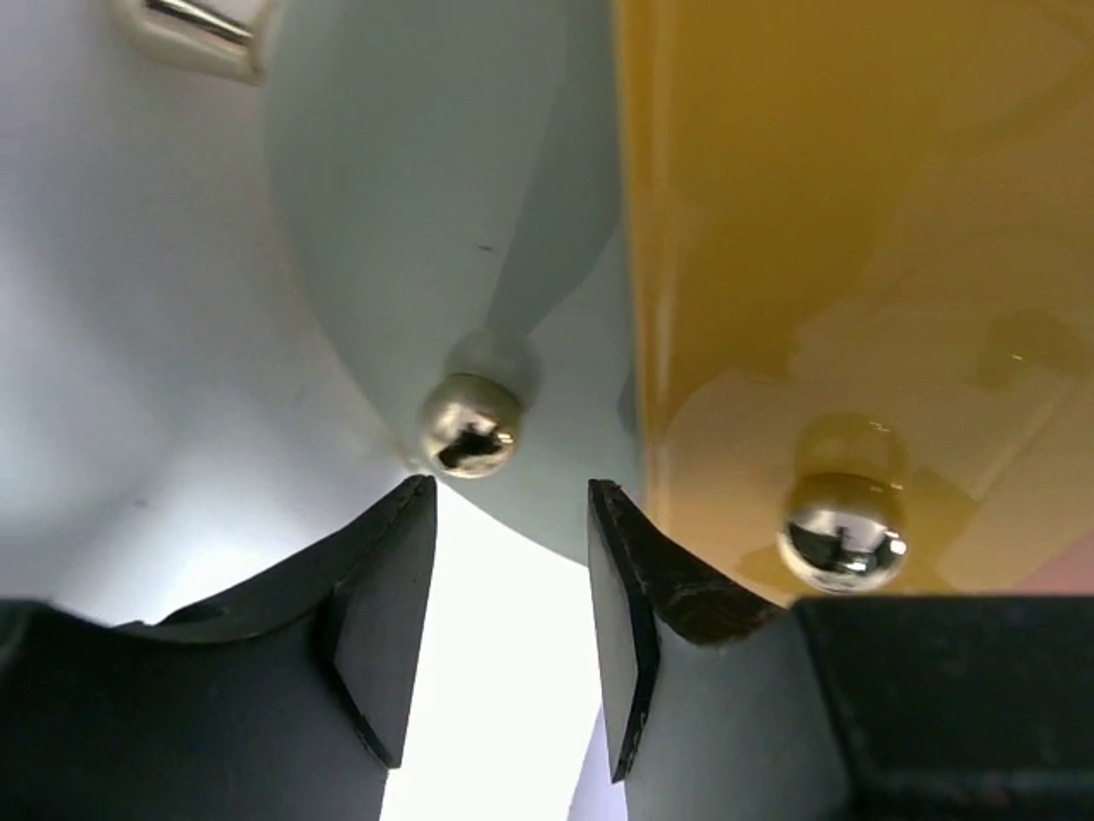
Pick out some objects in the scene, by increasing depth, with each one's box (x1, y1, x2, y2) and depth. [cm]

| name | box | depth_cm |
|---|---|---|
| shiny metal part | [111, 0, 280, 84] | 11.5 |
| shiny metal ball | [778, 474, 909, 594] | 12.1 |
| shiny metal ball | [421, 373, 521, 479] | 14.3 |

